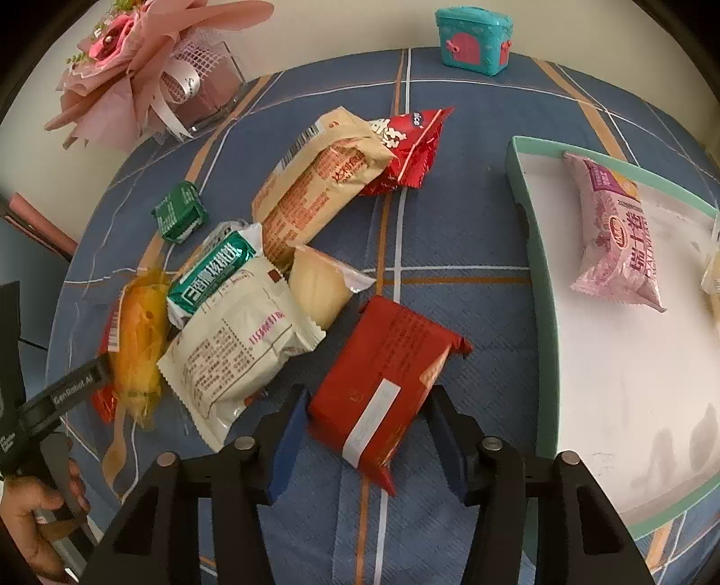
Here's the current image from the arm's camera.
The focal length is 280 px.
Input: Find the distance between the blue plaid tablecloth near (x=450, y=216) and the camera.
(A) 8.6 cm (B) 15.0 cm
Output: B
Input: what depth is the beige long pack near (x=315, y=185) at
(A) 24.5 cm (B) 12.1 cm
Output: B
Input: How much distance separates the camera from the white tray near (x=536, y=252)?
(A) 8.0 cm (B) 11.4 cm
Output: B
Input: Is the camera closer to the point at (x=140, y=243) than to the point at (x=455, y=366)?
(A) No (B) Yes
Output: A
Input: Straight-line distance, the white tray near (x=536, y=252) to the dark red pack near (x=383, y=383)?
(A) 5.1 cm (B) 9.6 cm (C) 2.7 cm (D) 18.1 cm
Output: B
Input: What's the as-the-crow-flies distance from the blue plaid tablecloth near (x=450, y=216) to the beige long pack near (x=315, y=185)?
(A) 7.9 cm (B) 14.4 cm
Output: A
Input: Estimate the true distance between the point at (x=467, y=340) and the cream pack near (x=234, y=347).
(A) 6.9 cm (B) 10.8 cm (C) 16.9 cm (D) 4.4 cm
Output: B
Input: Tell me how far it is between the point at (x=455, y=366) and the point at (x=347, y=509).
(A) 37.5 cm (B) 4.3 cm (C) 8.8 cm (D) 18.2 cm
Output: C
